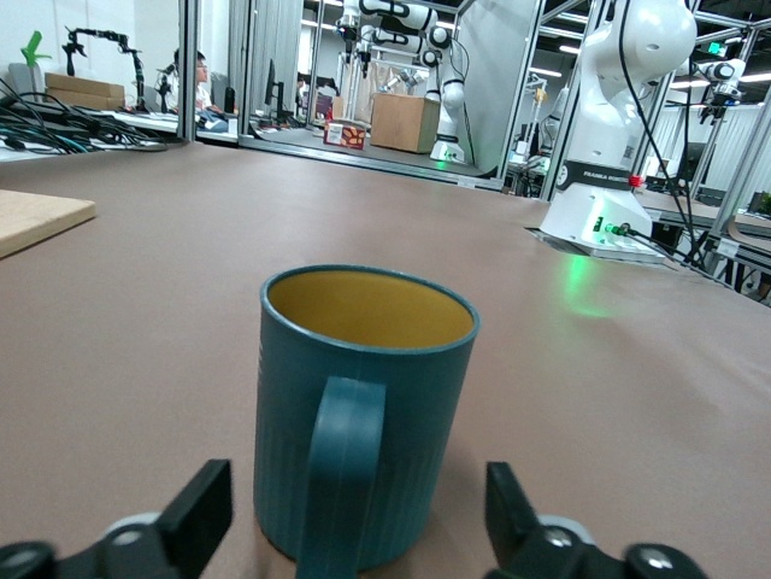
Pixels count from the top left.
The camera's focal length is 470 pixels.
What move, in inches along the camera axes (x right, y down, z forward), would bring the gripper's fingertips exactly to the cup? 0.0, -1.8, -1.2
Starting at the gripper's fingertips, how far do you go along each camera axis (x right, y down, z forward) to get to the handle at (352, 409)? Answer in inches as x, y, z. 0.0, -1.3, -1.6
